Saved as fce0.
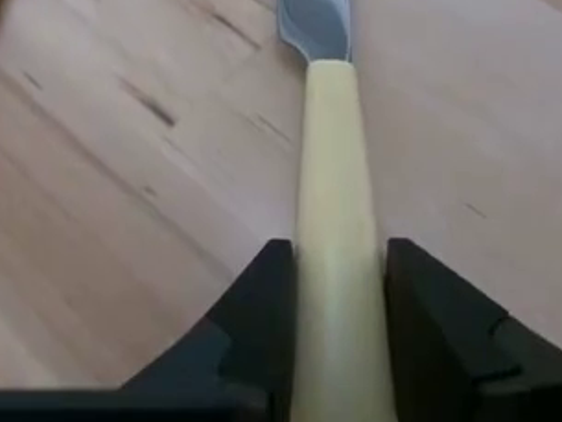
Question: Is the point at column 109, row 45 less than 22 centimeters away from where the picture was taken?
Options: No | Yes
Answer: Yes

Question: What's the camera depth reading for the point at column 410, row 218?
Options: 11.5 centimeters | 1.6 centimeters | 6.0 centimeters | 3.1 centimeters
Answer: 11.5 centimeters

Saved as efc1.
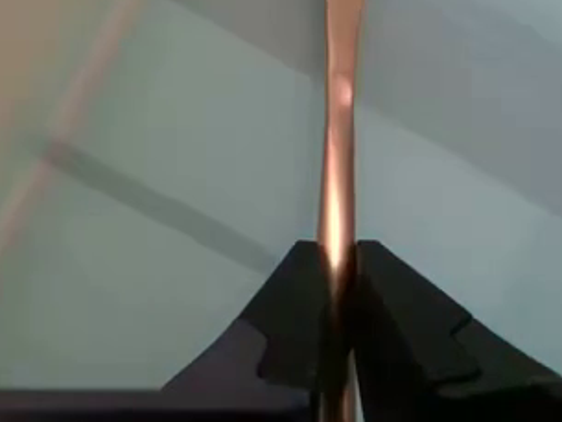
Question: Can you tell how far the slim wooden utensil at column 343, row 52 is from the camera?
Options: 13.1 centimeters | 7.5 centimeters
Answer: 13.1 centimeters

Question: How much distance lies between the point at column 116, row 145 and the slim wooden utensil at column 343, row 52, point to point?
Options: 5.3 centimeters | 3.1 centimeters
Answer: 5.3 centimeters

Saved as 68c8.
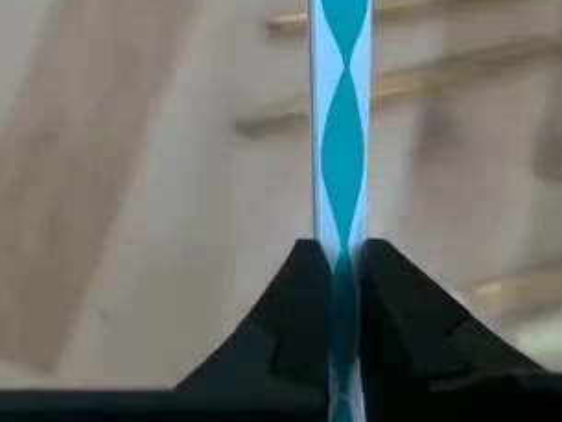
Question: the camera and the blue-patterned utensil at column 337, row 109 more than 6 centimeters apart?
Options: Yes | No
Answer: Yes

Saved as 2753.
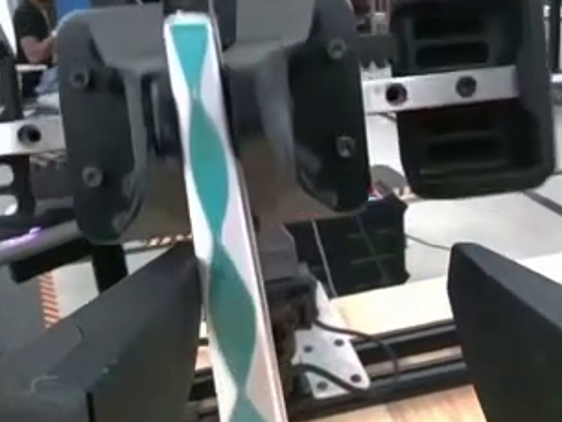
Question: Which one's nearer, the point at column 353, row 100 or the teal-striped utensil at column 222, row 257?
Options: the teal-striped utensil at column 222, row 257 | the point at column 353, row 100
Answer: the teal-striped utensil at column 222, row 257

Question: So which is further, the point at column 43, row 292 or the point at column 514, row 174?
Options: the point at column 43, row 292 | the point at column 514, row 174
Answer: the point at column 43, row 292

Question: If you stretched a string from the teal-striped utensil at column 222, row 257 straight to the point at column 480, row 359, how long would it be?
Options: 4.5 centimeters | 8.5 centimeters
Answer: 4.5 centimeters

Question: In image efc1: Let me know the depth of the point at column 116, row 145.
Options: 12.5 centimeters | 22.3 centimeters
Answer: 12.5 centimeters

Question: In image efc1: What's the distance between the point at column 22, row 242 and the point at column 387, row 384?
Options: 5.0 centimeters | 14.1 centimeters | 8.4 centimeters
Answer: 8.4 centimeters

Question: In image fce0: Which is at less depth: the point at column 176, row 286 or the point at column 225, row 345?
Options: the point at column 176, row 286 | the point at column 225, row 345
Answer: the point at column 225, row 345

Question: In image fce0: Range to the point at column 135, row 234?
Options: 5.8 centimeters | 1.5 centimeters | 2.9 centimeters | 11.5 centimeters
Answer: 11.5 centimeters

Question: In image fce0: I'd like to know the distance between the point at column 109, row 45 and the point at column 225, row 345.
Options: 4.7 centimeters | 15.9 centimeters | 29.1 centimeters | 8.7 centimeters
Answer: 8.7 centimeters

